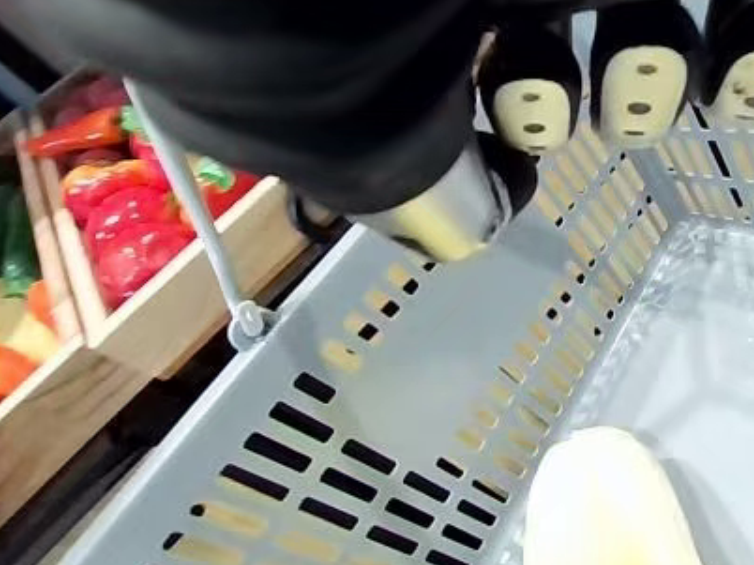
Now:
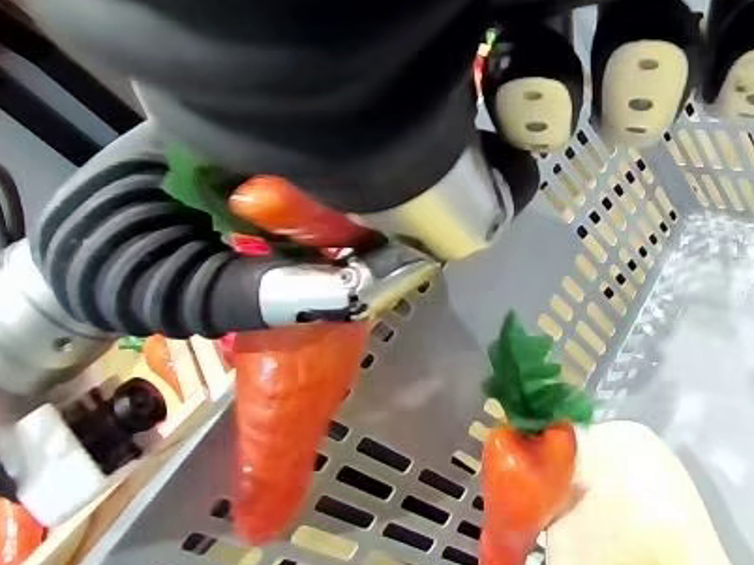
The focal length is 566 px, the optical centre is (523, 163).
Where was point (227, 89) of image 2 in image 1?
on the gripper
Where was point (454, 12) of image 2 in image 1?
on the gripper
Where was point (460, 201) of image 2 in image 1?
on the gripper
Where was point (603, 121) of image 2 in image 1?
on the gripper
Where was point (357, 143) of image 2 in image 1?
on the gripper
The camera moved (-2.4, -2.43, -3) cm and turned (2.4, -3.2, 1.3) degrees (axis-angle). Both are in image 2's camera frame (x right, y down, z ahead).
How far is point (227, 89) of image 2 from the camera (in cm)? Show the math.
Same point in image 1: it moves with the camera, so can't triangulate
Depth by eye ≈ 5.9 cm
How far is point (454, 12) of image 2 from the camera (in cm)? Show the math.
Same point in image 1: it moves with the camera, so can't triangulate
Depth by eye ≈ 6.4 cm
